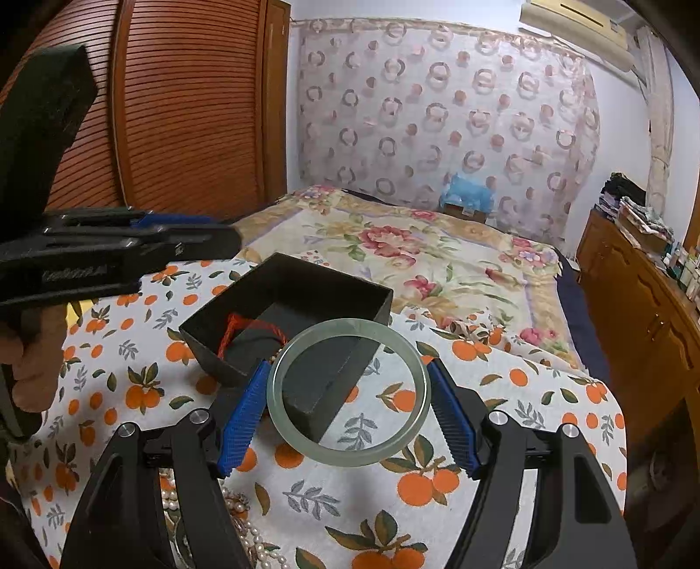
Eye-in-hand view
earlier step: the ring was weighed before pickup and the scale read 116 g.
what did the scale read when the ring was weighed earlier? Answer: the scale read 116 g.
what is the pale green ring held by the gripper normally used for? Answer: it looks like a bangle, so it'd be worn on the wrist as jewelry.
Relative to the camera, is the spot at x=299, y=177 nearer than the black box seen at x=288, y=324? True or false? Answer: false
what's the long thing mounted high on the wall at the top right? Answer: an air conditioner
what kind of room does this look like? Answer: a bedroom
